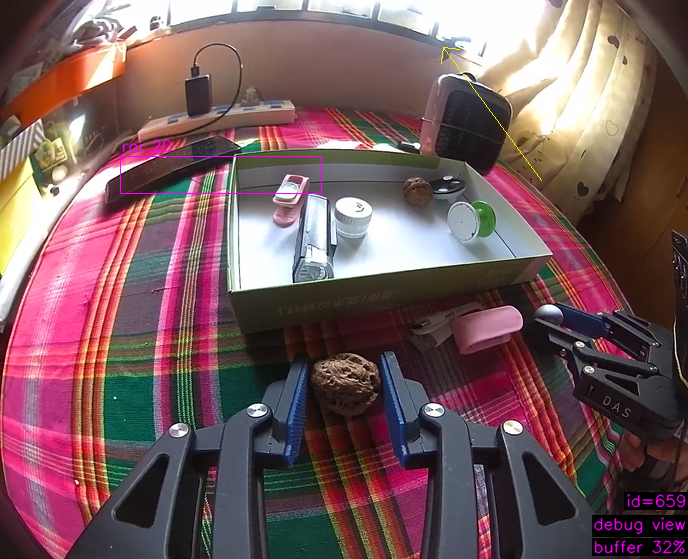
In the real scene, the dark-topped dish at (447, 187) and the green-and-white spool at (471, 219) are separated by 6.4 centimetres, point to point.
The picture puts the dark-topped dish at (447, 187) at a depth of 23.5 centimetres.
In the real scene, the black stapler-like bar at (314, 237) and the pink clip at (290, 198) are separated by 4.9 centimetres, point to point.
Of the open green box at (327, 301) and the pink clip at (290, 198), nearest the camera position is the open green box.
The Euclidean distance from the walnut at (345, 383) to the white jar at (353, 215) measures 11.4 centimetres.
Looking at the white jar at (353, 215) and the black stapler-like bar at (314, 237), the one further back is the white jar.
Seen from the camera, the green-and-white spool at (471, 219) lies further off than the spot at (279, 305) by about 7.2 centimetres.
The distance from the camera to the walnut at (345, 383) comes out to 10.6 centimetres.
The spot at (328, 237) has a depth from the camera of 14.8 centimetres.
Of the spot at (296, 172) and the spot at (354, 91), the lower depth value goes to the spot at (296, 172).
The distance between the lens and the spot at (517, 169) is 60.1 centimetres.
